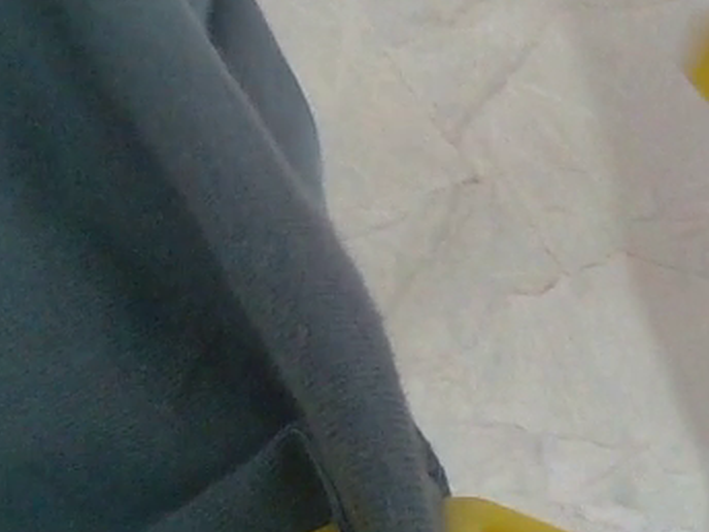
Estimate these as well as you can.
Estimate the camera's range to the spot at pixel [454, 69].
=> 0.302 meters.
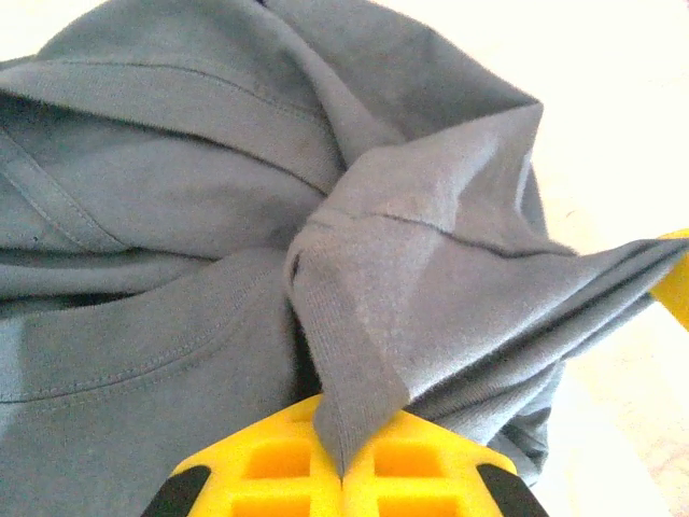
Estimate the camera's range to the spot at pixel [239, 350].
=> 0.132 meters.
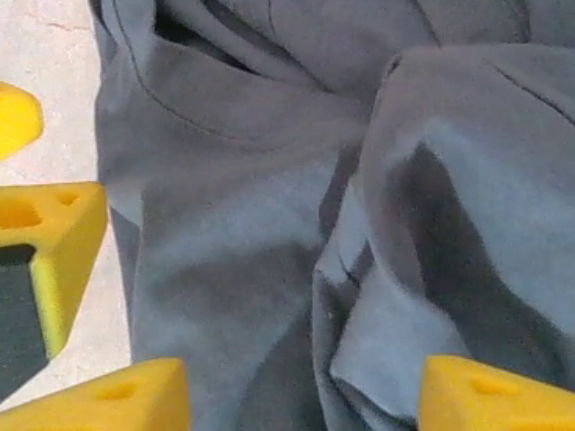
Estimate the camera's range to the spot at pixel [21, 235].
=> 0.131 meters.
